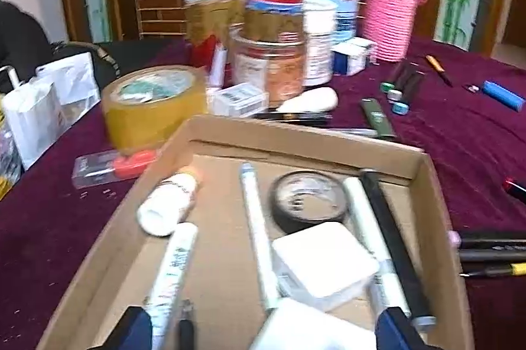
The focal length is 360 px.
Trimming the image from the top edge downward, which of the yellow tape roll near (154, 105) or the black tape roll near (307, 200) stays visible longer?
(A) the black tape roll
(B) the yellow tape roll
Answer: A
To slide the shallow cardboard tray near (428, 194) away from the centre of the photo, which side of it should you push on, right or left?
(A) left
(B) right
Answer: A
